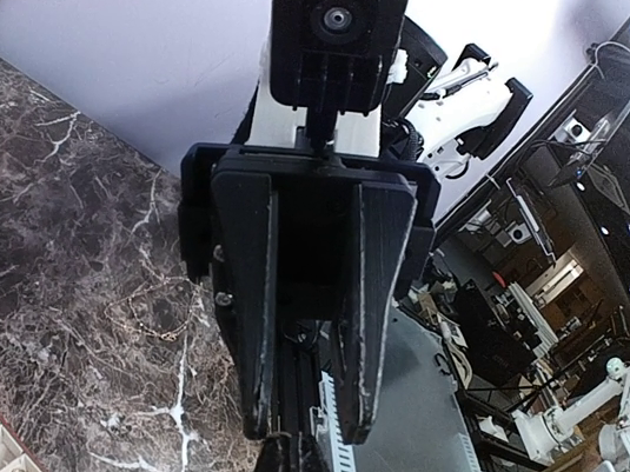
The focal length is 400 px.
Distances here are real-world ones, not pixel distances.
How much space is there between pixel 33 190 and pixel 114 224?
112 millimetres

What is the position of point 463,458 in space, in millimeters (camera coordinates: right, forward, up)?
(284, 644, -412)

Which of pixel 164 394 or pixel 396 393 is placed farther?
pixel 396 393

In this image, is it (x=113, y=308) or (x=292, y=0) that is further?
(x=113, y=308)

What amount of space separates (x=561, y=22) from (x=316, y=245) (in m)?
0.799

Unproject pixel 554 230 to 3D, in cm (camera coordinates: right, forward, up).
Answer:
(214.8, 319.8, 5.4)

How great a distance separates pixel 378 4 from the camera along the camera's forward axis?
0.327 ft

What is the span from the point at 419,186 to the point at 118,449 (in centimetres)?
29.4

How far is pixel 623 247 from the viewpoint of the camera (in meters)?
2.754

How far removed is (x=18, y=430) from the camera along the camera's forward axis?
213mm

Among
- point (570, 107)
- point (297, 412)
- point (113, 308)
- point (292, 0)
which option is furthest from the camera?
point (570, 107)

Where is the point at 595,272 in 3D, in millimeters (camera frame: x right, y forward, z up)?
(2424, 2906, -306)

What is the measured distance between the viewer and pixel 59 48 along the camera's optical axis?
571 millimetres

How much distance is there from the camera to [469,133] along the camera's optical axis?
0.432 meters

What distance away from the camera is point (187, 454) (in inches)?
12.15

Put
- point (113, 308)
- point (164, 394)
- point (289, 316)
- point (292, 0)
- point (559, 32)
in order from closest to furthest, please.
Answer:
point (292, 0), point (289, 316), point (164, 394), point (113, 308), point (559, 32)

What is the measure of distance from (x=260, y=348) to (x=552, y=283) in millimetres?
3732

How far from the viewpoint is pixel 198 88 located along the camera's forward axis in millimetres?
647

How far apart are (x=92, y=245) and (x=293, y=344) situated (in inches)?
11.57

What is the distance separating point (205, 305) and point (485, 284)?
11.616 feet

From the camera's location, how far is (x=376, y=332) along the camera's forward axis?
10.4cm

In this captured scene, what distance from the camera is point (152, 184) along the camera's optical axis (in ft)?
1.902

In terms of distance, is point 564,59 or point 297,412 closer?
point 297,412
